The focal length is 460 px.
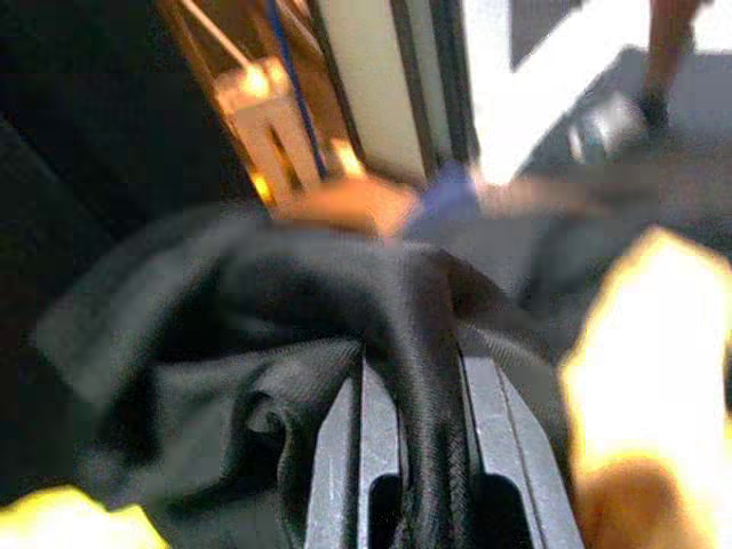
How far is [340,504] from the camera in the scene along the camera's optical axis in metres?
0.065

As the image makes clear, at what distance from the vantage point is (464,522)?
0.224 ft

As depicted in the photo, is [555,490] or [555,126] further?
[555,126]

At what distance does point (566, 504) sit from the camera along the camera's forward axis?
2.47 inches

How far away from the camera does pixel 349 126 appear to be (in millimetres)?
1145

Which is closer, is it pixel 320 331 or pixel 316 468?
pixel 316 468

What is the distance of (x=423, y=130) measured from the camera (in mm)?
1023

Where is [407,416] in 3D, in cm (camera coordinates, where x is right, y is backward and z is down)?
(0.7, -7.6, 2.4)

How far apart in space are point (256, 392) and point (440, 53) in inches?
38.90

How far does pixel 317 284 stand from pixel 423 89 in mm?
971

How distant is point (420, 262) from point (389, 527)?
0.049 meters

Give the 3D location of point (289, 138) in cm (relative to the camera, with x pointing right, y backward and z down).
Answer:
(-20.8, -124.2, -35.4)

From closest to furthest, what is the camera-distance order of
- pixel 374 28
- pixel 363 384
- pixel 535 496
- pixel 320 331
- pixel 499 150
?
pixel 535 496 → pixel 363 384 → pixel 320 331 → pixel 374 28 → pixel 499 150

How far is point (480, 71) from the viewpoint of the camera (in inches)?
42.25

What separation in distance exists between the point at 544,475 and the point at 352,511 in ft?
0.092

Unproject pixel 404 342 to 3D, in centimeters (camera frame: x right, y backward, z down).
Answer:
(0.7, -8.2, 1.3)

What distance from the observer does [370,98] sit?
1006 mm

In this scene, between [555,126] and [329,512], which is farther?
[555,126]

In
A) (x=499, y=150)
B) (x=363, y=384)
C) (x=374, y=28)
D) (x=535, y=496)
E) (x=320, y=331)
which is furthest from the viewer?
(x=499, y=150)

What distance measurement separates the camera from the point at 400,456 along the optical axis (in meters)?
0.072

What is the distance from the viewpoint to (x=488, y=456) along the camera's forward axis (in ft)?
0.228

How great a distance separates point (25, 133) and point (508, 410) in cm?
34.2
